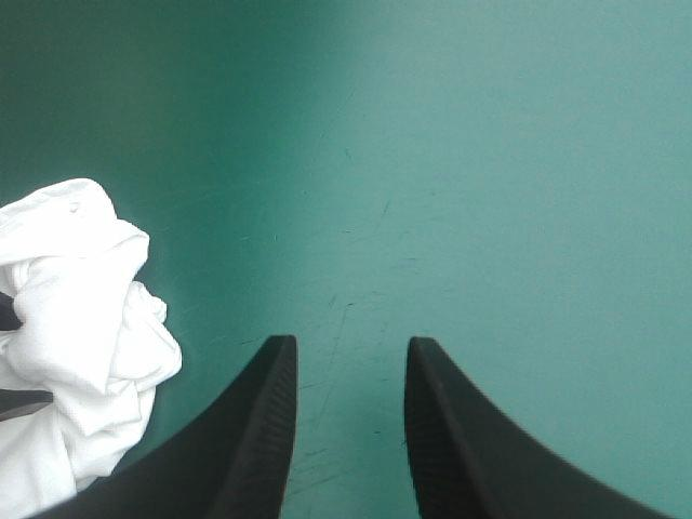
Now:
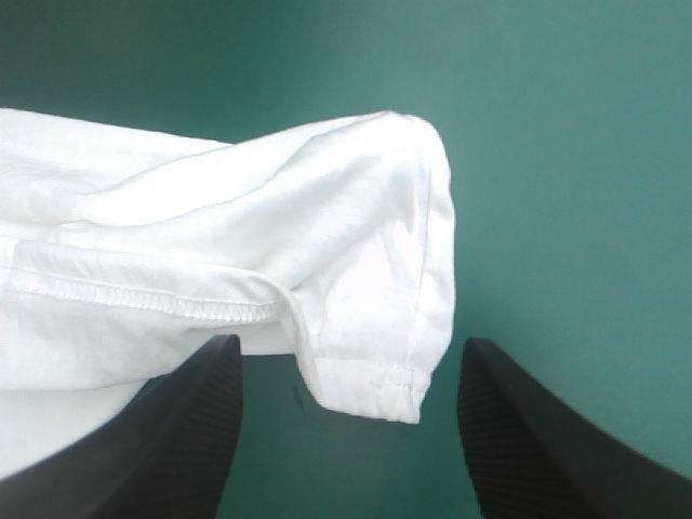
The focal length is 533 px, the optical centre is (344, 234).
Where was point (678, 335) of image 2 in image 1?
[527, 122]
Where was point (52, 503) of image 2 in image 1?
on the gripper
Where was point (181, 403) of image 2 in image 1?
on the gripper
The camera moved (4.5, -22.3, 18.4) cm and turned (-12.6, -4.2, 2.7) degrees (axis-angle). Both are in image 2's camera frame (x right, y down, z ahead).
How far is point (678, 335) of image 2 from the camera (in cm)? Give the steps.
Match in image 1: (527, 122)
Lens distortion: small
With the camera's turn undone = (527, 122) rotated by (12.6, 4.2, -2.7) degrees = (579, -25)
Disparity in y = -25 - 335 = -360 px
Pixels from centre = -25 - 234 = -259 px
Depth = (focal length × move down - pixels from centre × move ahead) / disparity = (533 × (-22.3) - (-259) × 18.4) / (-360) = (-11885.9 - (-4765.6)) / (-360) = -7120.3 / (-360) = 19.8 cm
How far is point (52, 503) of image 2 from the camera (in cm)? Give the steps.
Match in image 1: it moves with the camera, so can't triangulate
Estimated depth ≈ 6.0 cm
